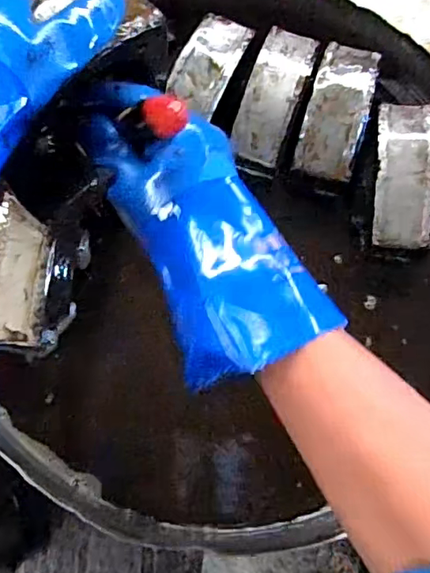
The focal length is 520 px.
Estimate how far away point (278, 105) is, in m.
0.552
